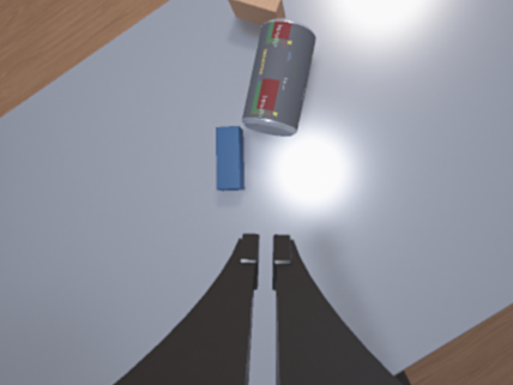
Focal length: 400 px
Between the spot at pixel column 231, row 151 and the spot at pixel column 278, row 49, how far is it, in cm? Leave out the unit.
12.8
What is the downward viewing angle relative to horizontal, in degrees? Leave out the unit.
79
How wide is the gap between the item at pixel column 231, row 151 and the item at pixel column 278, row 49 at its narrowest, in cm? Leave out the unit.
0.6
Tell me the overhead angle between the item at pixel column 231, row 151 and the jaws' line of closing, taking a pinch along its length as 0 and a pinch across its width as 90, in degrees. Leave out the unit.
87
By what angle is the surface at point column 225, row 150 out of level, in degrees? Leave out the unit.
0
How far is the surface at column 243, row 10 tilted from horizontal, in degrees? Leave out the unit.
90
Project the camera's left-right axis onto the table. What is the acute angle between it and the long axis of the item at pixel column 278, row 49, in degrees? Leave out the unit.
78
